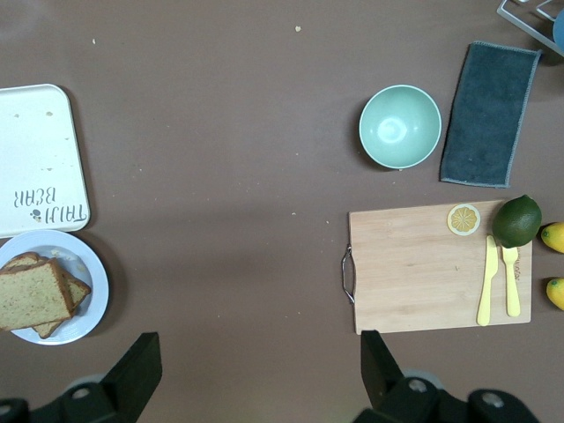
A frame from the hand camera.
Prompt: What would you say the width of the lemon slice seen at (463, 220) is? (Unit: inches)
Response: 2.3 inches.

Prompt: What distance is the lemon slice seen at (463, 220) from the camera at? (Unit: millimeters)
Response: 609 millimeters.

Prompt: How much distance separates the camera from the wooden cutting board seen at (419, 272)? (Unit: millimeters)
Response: 628 millimeters.

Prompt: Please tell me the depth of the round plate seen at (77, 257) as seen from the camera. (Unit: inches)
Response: 24.8 inches.

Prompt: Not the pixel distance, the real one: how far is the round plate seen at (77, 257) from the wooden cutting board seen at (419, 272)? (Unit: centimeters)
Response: 63.6 centimeters.

